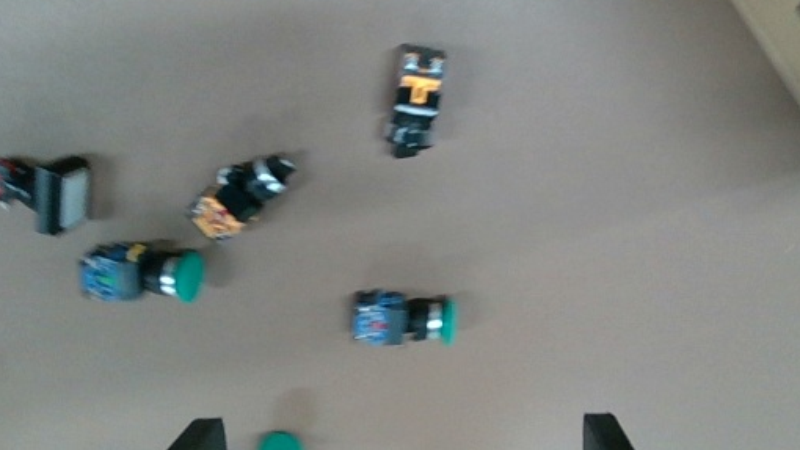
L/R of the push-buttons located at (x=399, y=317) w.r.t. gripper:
left
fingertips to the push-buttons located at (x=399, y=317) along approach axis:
30.4 centimetres
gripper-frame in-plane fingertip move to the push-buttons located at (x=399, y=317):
left: 2.3 centimetres, down: 6.4 centimetres
